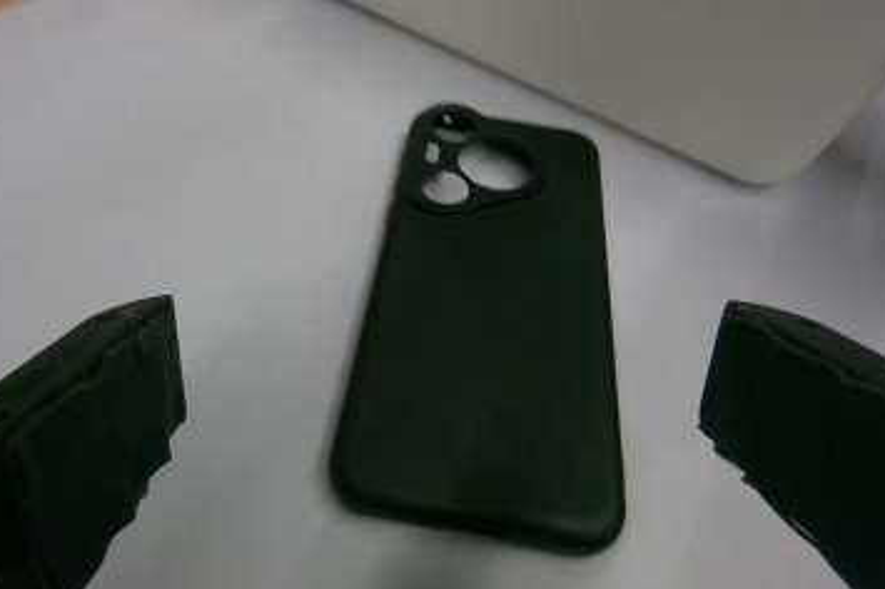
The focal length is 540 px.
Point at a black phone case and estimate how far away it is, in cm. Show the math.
Pixel: (487, 338)
Edge pixels: (370, 301), (612, 347)
Size in pixels = √((612 - 370)² + (347 - 301)²) = 246 px
Actual size ≈ 7.5 cm
Distance from the camera = focal length × actual size / size in pixels = 540 × 7.5 / 246 = 16.5 cm
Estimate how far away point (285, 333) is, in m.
0.171
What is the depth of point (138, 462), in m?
0.077
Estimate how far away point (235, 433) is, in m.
0.151
